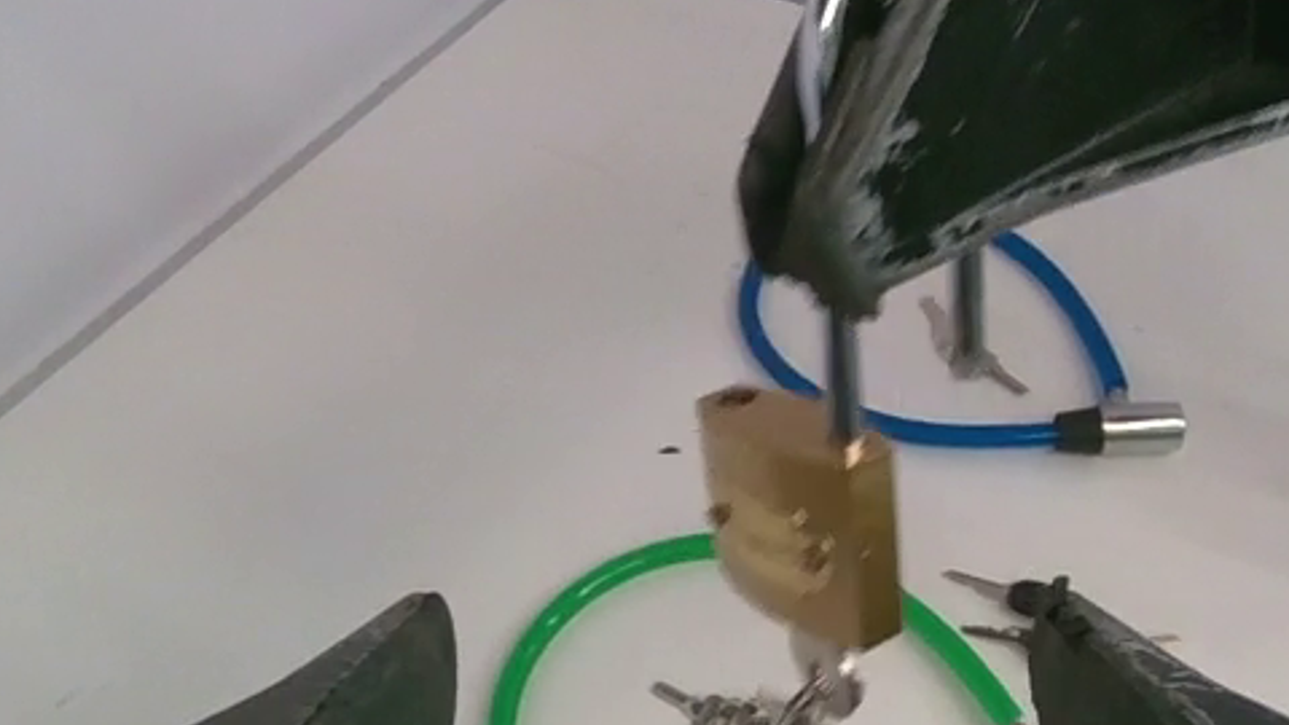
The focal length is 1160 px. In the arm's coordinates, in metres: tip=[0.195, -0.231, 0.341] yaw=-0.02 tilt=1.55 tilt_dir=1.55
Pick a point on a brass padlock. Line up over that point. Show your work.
Brass padlock: pixel (798, 514)
Where the gripper would land: (745, 617)
Offset right in the picture ≈ 0.008 m
Offset up in the picture ≈ 0.003 m
Picture right, in the arm's axes = (cos(yaw), sin(yaw)) = (cos(-0.02), sin(-0.02)) = (1.000, -0.020)
Picture up, in the arm's axes = (-sin(yaw), cos(yaw)) = (0.020, 1.000)
Move = offset right × picture right + offset up × picture up = 0.008 × (1.000, -0.020) + 0.003 × (0.020, 1.000) = (0.008, 0.003) m
New position = tip + move = (0.195, -0.231) + (0.008, 0.003) = (0.203, -0.228) m
Length of the move = √(0.008² + 0.003²) = 0.009 m
Lined up before the move (within 0.02 m)? 0.009 < 0.02, so yes
